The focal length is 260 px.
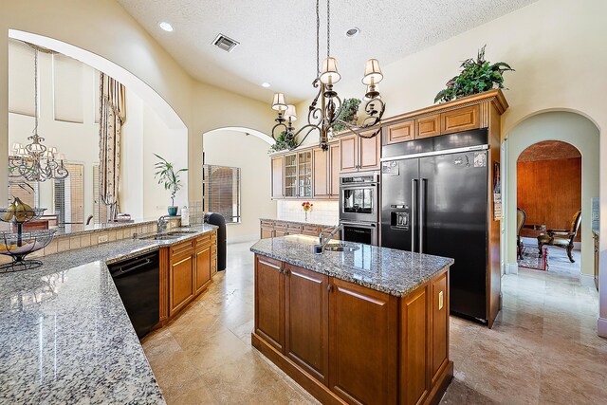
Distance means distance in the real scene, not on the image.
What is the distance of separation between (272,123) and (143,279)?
4.47m

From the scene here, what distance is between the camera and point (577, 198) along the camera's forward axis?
727cm

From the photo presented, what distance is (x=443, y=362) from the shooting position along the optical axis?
191 cm

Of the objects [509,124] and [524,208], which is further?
[524,208]

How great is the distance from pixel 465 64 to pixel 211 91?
4.09 m

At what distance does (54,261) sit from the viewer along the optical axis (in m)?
1.96

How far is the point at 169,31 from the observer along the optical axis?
3369 millimetres

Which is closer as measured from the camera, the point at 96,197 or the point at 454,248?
the point at 454,248

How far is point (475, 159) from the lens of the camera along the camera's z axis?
110 inches

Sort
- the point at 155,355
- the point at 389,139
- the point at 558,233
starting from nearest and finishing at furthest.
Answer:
the point at 155,355, the point at 389,139, the point at 558,233

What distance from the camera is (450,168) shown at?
298cm

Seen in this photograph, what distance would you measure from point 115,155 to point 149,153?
89 centimetres

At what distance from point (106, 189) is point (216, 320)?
4.18 metres

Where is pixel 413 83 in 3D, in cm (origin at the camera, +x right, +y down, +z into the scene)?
(167, -181, 398)

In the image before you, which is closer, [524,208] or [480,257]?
[480,257]

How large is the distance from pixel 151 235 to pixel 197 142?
77.8 inches

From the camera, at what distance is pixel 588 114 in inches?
105

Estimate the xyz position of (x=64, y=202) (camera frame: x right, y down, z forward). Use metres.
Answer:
(-5.99, 0.00, 6.55)

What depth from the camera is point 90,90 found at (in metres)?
6.71

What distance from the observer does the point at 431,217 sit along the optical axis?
3.14 m

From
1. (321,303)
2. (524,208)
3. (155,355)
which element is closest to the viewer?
(321,303)

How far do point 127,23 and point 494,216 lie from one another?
4.67 meters

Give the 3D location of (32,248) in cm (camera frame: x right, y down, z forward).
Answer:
(-190, 32, 183)
